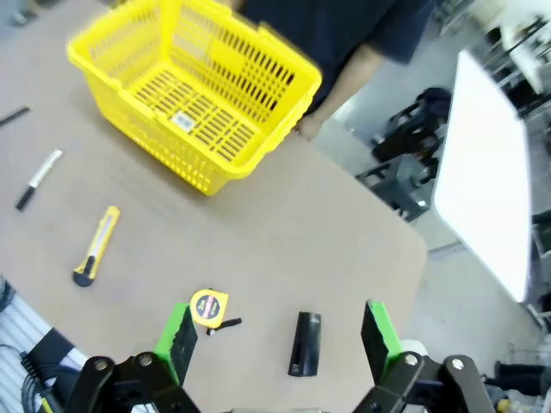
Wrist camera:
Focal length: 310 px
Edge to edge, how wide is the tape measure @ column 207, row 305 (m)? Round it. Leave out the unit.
0.06
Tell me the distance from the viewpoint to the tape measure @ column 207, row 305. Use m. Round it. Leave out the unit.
0.48
